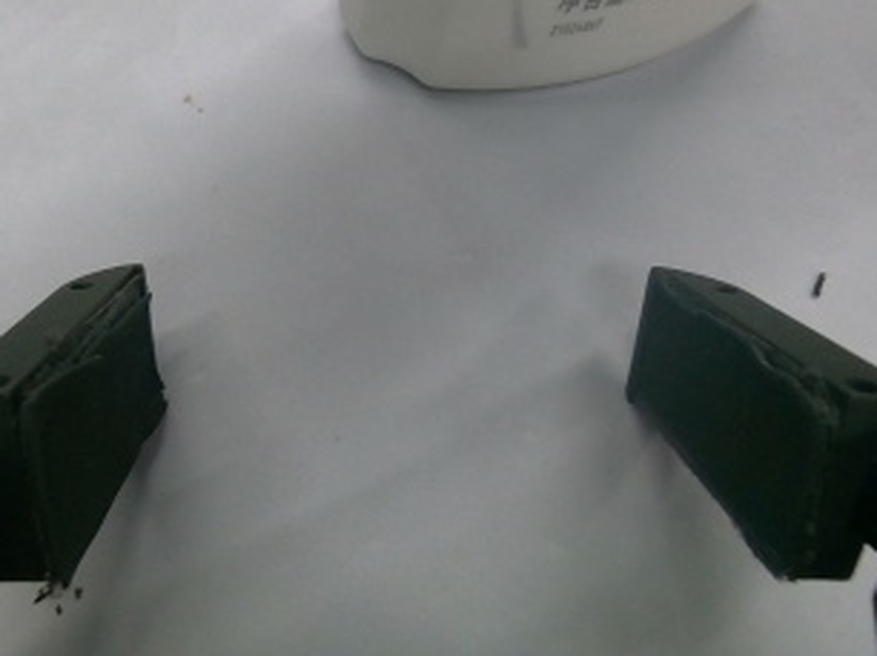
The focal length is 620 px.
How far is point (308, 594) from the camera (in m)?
0.092
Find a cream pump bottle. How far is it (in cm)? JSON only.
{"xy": [488, 30], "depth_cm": 11.4}
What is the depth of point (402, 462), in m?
0.100
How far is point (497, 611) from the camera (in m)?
0.091
